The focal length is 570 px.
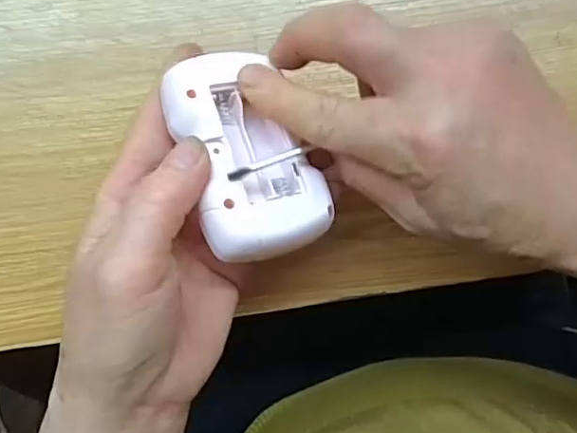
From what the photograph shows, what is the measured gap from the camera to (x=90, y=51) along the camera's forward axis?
28.6 centimetres

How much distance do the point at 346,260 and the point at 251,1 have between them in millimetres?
141

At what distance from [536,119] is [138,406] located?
0.591 ft

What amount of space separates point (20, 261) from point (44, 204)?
0.030 m

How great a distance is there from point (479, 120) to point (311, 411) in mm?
242

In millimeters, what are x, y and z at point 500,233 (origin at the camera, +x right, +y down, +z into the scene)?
(75, 6, 202)

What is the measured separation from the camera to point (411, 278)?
0.289 meters

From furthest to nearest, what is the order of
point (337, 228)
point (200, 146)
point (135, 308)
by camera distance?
point (337, 228)
point (200, 146)
point (135, 308)

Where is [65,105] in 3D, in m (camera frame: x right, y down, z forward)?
(-0.114, -0.056, 0.288)

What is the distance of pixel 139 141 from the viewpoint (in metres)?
0.228

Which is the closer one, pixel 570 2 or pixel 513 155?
pixel 513 155

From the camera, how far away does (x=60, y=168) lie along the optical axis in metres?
0.289

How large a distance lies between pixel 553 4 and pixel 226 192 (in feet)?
0.683

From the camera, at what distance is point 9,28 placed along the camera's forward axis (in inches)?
11.21

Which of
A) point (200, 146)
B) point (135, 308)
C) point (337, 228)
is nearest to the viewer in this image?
point (135, 308)

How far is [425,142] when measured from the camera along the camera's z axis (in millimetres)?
189

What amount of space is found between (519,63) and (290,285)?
14.7cm

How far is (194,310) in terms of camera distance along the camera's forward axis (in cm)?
23.4

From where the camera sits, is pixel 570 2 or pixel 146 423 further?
pixel 570 2

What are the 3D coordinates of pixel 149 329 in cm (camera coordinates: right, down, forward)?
(-4.9, 4.0, 20.0)

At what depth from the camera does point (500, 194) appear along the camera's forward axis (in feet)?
0.639

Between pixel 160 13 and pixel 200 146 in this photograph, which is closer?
pixel 200 146

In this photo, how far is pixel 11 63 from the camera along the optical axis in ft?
0.935
